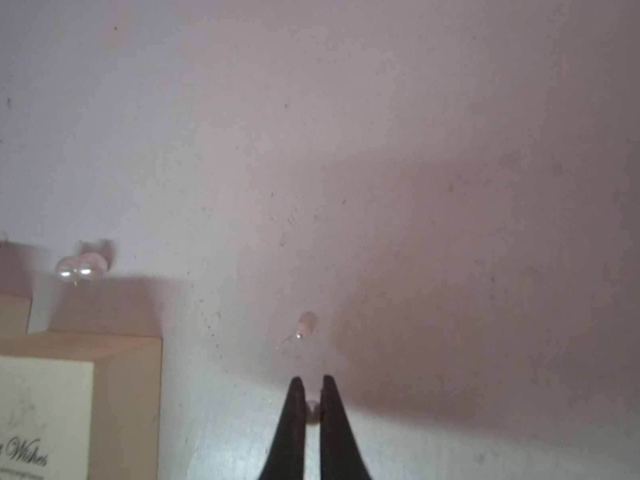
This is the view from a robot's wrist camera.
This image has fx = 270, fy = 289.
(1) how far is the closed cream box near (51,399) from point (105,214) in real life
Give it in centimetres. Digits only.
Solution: 8.5
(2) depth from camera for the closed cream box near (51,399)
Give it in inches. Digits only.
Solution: 3.9
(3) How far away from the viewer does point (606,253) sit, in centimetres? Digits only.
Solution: 10.4
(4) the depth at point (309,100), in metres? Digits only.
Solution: 0.130
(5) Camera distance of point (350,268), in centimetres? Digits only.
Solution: 12.0
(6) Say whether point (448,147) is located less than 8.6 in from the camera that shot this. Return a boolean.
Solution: true
